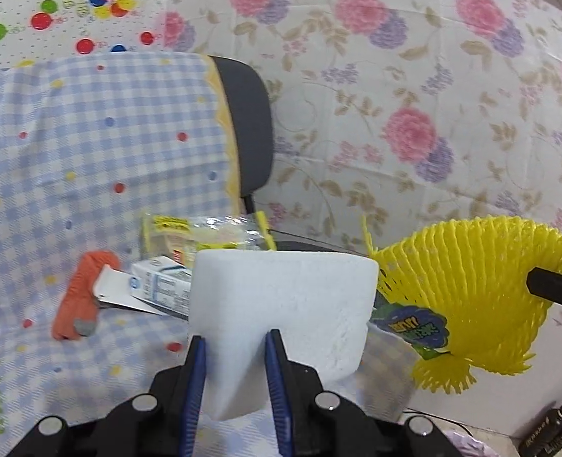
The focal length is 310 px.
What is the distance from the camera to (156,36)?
0.664 m

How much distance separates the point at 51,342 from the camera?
25.2 cm

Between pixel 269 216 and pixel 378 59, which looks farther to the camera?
pixel 269 216

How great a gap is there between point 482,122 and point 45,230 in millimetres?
743

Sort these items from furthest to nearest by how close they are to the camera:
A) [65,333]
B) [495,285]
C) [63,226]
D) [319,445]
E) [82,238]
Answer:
[82,238], [63,226], [65,333], [495,285], [319,445]

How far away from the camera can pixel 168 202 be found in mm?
453

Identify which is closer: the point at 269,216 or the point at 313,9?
the point at 313,9

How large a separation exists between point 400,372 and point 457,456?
26.9 cm

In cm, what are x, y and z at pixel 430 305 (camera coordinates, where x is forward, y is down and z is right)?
(21.3, 5.4, 11.6)

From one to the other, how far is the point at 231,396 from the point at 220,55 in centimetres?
74.8

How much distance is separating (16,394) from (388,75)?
29.11 inches

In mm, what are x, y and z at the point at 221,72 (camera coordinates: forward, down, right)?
(500, -282, -96)

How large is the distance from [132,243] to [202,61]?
0.336 meters

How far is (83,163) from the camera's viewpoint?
34.2 cm

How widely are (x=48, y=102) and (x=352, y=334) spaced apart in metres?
0.426

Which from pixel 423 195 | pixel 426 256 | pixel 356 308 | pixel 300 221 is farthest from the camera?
pixel 300 221

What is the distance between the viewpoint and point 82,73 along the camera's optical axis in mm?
334

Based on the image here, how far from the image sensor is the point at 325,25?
0.552 m

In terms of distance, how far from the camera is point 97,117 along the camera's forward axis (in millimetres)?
352

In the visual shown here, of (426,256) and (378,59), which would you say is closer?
(426,256)

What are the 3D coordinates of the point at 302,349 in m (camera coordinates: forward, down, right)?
(0.129, 0.053, 0.011)

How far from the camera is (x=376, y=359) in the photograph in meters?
0.295

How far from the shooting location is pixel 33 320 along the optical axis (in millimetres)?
307
